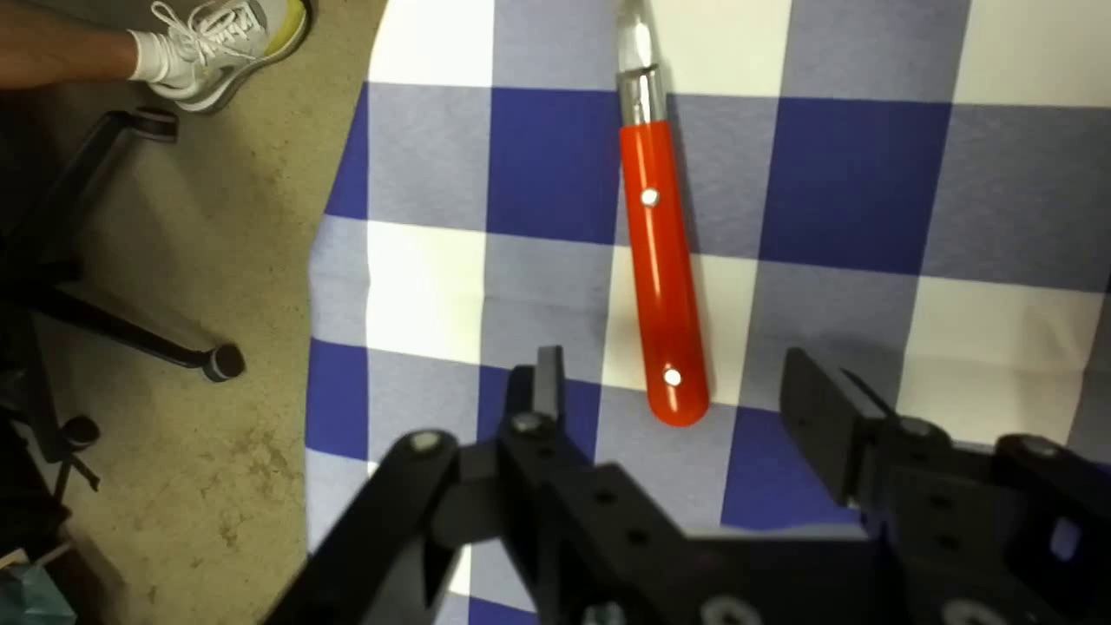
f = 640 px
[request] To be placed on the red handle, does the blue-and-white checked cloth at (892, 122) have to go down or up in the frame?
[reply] down
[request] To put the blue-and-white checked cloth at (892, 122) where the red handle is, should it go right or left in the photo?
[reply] left
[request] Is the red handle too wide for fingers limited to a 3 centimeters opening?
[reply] no
